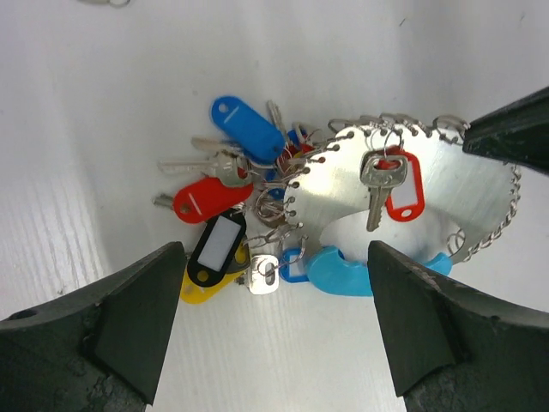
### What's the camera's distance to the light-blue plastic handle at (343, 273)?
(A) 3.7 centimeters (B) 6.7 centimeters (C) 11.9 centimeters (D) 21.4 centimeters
D

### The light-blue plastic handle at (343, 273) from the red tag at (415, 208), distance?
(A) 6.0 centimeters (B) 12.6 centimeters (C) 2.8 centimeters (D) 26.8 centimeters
A

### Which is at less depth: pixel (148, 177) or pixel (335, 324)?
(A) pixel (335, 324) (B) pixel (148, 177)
B

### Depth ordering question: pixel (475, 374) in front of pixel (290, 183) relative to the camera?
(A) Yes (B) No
A

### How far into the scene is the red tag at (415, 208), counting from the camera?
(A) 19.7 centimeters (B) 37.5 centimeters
A

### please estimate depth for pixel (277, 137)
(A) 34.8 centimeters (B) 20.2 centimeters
B

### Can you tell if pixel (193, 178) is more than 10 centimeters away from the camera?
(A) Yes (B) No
A

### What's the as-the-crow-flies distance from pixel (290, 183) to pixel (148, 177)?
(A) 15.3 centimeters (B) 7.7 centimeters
B

